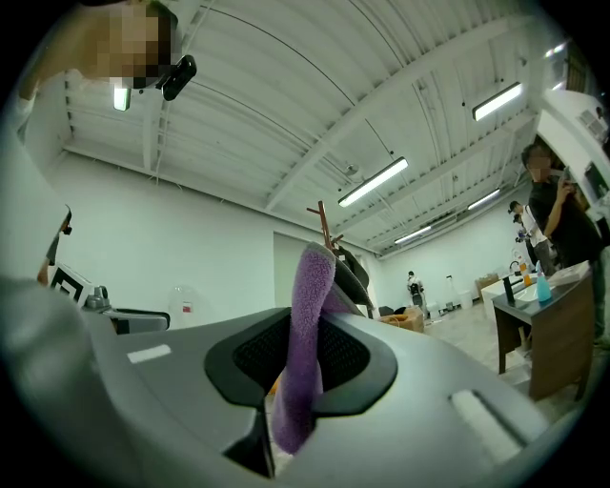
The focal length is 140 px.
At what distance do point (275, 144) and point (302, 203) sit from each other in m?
1.172

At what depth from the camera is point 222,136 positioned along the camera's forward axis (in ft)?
4.330

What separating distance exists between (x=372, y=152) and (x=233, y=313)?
273.1cm

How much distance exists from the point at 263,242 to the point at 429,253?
4.511 meters

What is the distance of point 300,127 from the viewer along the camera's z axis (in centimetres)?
137.7

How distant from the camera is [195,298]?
128.4 centimetres

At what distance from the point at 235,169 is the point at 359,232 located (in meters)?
3.211

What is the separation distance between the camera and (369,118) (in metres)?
1.279

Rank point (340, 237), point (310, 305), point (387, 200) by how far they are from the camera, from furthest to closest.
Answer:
point (387, 200) > point (340, 237) > point (310, 305)

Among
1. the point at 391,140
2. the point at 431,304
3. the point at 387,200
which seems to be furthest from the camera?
the point at 431,304

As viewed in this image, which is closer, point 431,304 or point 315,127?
point 315,127

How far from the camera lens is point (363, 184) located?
1842 mm

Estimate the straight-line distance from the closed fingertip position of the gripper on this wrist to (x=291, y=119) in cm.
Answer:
179.3

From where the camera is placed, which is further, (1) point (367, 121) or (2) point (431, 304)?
(2) point (431, 304)

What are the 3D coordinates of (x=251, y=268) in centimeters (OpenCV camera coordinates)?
(-76.1, 41.6, 191.5)

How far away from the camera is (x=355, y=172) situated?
1.602 m

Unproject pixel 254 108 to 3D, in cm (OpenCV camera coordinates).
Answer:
(-51.5, -133.0, 111.8)

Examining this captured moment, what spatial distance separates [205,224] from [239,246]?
56.1cm

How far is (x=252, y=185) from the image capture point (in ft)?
6.710

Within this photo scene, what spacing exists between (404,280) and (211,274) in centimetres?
487.6

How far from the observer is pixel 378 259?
15.127ft

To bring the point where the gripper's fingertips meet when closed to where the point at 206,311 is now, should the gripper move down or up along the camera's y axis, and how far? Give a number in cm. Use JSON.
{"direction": "down", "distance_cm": 75.2}

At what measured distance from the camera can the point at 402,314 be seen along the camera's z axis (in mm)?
2664

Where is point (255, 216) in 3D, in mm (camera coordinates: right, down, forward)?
(-840, -369, 2345)

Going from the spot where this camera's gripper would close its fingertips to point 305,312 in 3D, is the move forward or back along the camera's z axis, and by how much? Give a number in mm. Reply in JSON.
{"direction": "back", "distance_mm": 21}

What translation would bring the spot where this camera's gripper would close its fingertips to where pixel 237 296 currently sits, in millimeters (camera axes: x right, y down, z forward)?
(-838, 675, 1517)

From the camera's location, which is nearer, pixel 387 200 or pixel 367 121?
pixel 367 121
